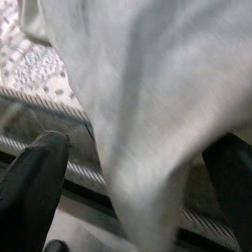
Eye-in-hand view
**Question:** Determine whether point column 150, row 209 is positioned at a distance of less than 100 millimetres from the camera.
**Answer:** Yes

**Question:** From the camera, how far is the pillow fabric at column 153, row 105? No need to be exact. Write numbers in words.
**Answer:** Seventy-five millimetres

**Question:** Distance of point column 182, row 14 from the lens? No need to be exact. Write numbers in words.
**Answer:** Sixty-five millimetres

